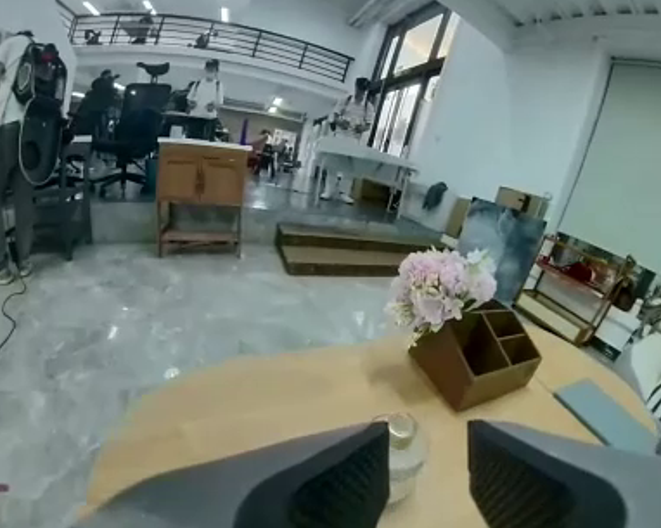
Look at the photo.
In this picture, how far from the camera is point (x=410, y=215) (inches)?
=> About 121.8 in.
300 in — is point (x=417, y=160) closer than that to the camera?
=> Yes.
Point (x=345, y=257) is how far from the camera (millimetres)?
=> About 1950 mm.
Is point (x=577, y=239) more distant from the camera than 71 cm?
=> Yes.
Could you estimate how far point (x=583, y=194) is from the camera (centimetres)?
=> About 141.5 cm.
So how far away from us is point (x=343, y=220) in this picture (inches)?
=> About 91.5 in.
